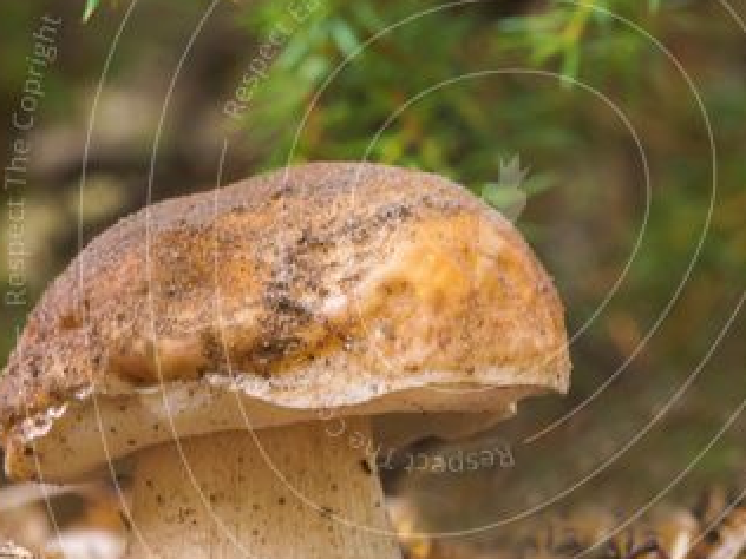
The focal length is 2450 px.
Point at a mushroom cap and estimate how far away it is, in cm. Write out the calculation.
Location: (284, 319)
Edge pixels: (1, 376), (548, 277)
Span in the image = sqrt((548 - 1)**2 + (376 - 277)**2) = 556 px
Actual span ~ 8.5 cm
Depth = focal length * actual span / span in the image = 2450 * 8.5 / 556 = 37.5 cm
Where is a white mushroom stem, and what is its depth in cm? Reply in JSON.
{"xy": [272, 550], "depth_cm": 40.1}
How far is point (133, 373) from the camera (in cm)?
37.3
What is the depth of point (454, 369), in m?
0.370
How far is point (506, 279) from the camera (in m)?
0.378
